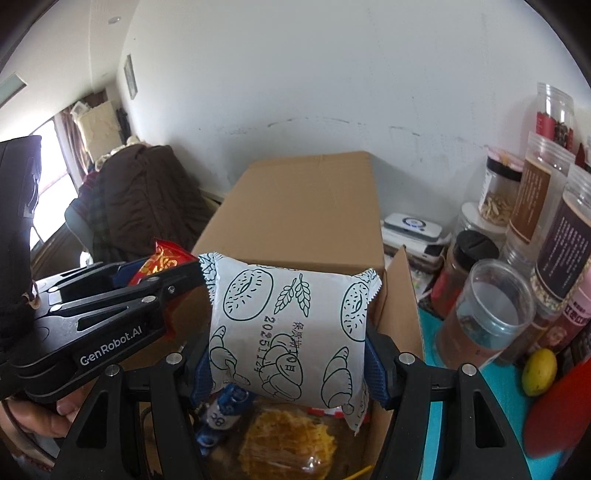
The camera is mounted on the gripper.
depth difference (pixel (127, 196) farther than pixel (319, 142)):
0.129 meters.
pixel (200, 137) observed depth:
0.761 meters.
pixel (277, 71) observed depth:
0.366 meters.
camera depth of pixel (340, 140):
0.380 meters.
